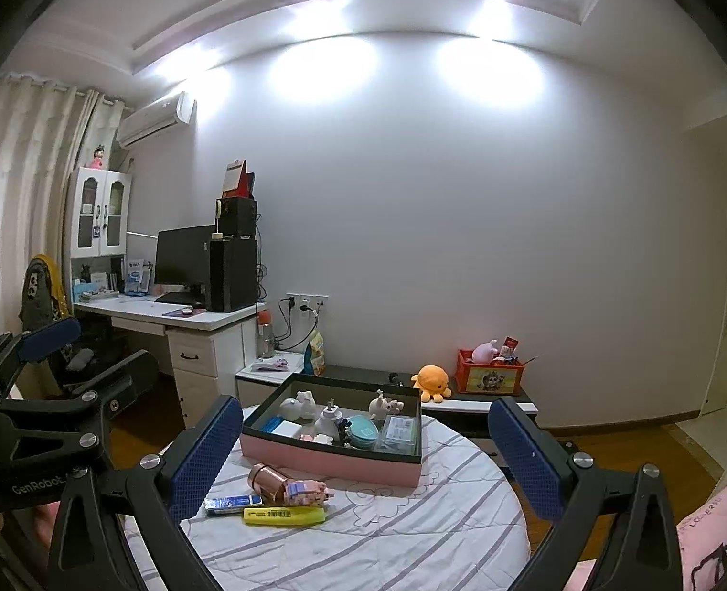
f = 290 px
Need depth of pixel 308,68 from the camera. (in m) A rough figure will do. 1.44m
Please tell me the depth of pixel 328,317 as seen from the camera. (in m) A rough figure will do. 1.59m
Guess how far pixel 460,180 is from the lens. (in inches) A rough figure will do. 55in
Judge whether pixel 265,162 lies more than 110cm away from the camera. yes
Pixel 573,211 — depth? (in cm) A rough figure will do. 131cm
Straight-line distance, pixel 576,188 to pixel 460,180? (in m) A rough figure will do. 0.72m
